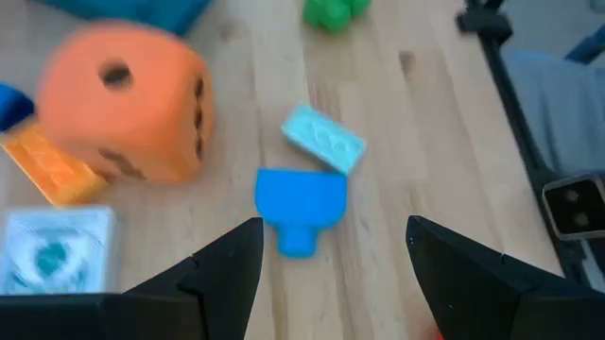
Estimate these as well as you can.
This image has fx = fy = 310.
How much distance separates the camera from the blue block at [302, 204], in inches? 8.2
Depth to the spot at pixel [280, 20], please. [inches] 11.7
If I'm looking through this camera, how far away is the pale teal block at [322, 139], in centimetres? 24.7
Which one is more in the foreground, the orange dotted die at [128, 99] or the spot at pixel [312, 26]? orange dotted die at [128, 99]
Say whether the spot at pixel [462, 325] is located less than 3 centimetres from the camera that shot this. no
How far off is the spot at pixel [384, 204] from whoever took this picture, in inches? 9.7
